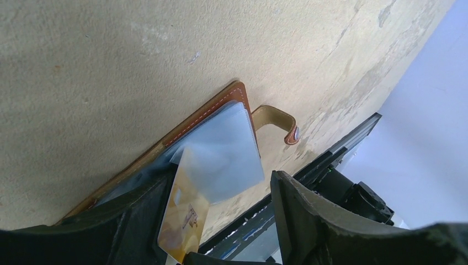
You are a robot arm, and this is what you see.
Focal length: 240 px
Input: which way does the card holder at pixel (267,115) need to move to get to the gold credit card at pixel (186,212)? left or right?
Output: left
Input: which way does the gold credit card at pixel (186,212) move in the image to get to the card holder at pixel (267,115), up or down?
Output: up
